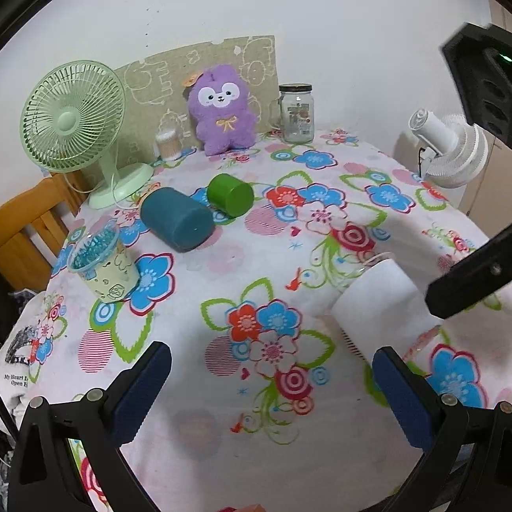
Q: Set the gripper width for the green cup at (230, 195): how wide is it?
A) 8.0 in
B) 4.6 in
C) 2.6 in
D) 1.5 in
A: C)
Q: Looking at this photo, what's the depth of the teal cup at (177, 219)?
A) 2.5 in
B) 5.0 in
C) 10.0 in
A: C)
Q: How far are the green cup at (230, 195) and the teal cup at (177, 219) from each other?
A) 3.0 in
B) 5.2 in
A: A)
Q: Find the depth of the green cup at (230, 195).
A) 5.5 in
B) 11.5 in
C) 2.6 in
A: B)
